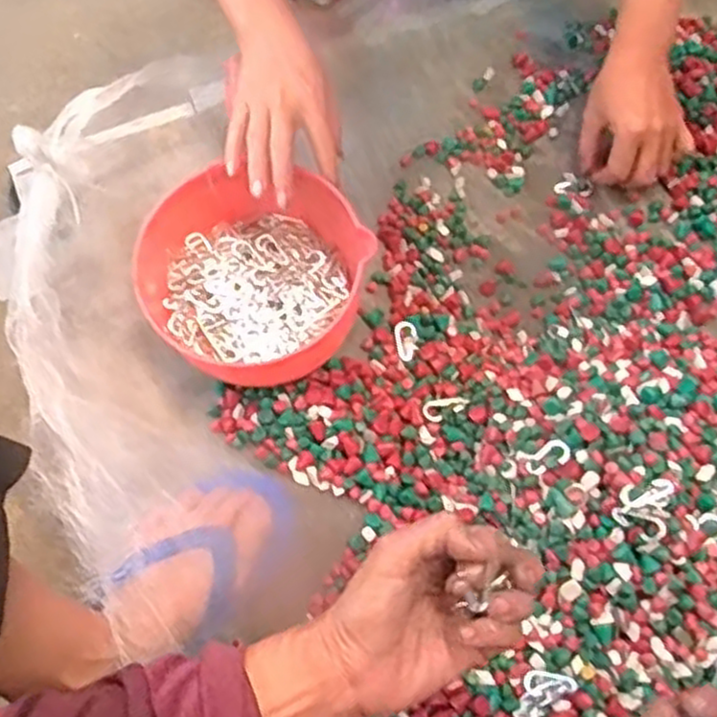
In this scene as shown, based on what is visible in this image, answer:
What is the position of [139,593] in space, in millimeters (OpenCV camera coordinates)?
(-150, 161, 521)

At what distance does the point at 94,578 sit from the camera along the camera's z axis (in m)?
0.519

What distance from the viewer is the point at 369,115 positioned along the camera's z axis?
0.763 metres

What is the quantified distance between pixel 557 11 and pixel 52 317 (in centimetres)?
62.4

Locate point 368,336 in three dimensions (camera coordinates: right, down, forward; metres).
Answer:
(0.009, -0.020, 0.688)

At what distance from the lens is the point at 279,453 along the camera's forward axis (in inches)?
25.19

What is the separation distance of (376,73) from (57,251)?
0.367m

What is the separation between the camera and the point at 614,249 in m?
0.723

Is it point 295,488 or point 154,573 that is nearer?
point 154,573

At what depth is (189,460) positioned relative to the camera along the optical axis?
2.020 ft

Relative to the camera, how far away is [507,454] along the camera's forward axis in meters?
0.608

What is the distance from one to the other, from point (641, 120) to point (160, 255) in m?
0.442

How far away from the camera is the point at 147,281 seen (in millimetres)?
649

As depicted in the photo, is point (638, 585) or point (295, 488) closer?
point (638, 585)

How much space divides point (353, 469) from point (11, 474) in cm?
28.8

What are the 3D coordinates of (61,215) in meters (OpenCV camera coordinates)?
(-0.280, -0.135, 0.718)

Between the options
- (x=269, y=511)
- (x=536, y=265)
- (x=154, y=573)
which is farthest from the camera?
(x=536, y=265)

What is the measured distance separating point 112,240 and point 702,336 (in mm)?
556

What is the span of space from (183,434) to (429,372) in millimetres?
216

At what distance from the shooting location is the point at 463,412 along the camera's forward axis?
634 millimetres

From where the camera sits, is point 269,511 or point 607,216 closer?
point 269,511

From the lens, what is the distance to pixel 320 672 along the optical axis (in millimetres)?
366

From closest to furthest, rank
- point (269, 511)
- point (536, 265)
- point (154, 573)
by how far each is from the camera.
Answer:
point (154, 573) < point (269, 511) < point (536, 265)
